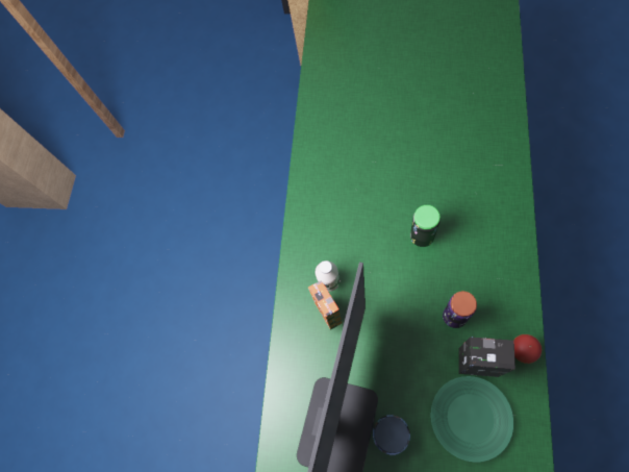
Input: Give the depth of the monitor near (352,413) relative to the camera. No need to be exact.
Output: 1.3 m.
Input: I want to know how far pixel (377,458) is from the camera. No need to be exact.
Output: The camera is 1.3 m from pixel (377,458).
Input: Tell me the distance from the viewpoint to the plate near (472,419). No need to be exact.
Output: The camera is 1.3 m from the plate near (472,419).
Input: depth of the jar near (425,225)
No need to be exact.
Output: Estimated at 1.3 m.
